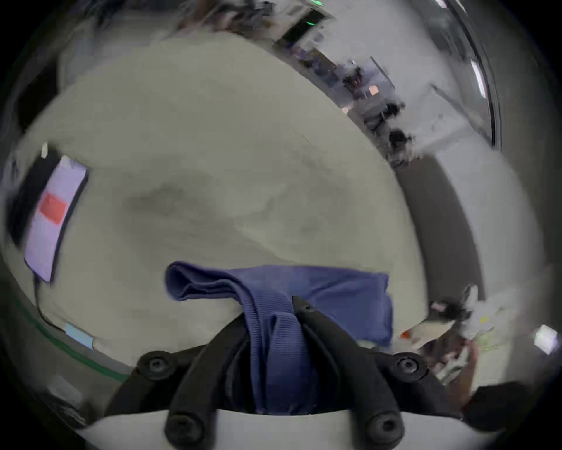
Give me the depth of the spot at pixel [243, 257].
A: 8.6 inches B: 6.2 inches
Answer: A
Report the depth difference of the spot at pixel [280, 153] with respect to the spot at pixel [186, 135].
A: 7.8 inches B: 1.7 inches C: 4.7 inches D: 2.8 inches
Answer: C
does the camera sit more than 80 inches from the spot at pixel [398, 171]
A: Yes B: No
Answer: B
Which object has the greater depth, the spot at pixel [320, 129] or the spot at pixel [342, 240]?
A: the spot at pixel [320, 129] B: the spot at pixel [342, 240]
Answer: A
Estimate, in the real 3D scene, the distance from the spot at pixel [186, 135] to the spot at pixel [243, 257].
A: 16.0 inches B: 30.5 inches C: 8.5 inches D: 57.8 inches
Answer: C
